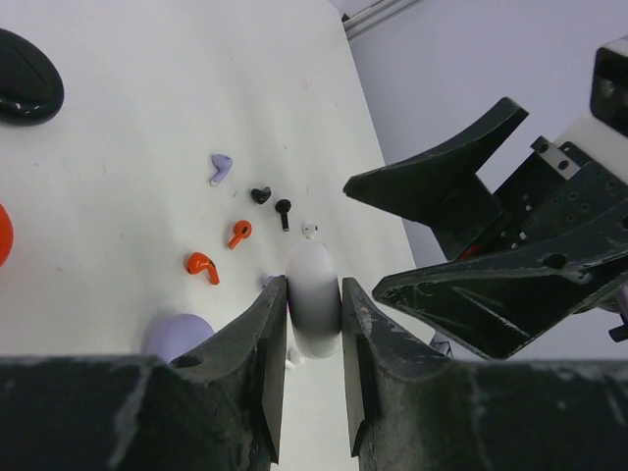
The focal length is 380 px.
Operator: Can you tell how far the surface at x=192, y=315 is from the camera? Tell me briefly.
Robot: That's 0.247 meters.
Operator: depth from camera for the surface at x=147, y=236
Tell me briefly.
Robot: Depth: 0.252 meters.
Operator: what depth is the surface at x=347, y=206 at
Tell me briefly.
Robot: The camera is 0.561 meters from the surface at x=347, y=206.
